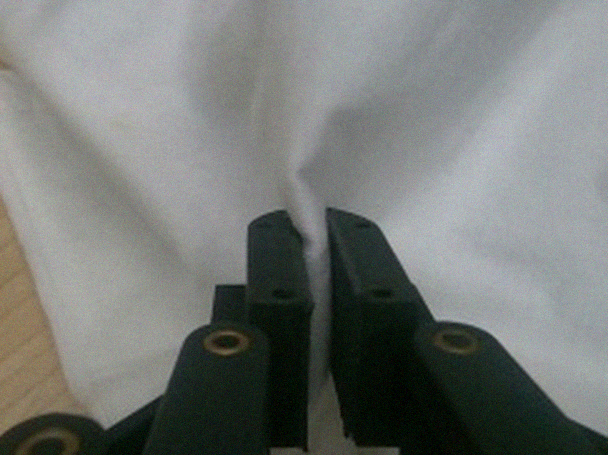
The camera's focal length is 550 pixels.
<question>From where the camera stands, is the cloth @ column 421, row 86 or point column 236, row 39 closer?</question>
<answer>cloth @ column 421, row 86</answer>
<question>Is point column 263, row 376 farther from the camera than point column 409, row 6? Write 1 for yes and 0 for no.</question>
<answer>0</answer>
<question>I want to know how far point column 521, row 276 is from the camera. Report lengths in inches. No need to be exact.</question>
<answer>5</answer>
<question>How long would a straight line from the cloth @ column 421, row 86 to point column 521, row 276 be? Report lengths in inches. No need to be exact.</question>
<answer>2</answer>
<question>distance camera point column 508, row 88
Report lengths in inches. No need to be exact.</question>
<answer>6</answer>
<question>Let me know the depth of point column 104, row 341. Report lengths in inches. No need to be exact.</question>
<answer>4</answer>
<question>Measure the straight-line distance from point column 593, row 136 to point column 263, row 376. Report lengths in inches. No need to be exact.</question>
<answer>5</answer>
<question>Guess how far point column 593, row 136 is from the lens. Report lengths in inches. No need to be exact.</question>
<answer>6</answer>
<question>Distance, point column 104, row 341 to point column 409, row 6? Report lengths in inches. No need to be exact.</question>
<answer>4</answer>
